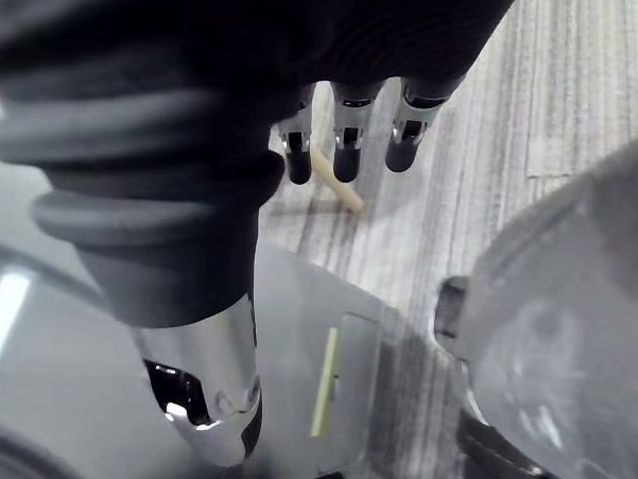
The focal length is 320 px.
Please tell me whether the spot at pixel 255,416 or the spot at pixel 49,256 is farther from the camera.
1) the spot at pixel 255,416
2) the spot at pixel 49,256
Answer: 2
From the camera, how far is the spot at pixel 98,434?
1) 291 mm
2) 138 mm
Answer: 2
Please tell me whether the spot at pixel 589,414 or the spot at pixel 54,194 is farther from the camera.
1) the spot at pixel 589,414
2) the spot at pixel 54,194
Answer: 1
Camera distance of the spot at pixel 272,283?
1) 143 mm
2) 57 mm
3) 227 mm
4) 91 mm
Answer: 3
